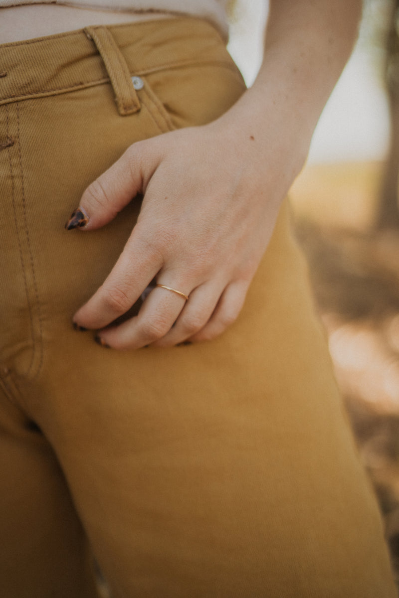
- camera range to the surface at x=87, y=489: 318 mm
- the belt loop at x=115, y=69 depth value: 304 mm
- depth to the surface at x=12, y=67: 287 mm
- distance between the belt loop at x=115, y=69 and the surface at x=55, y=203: 89 mm
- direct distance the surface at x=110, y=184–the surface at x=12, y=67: 86 mm
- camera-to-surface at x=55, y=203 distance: 293 mm
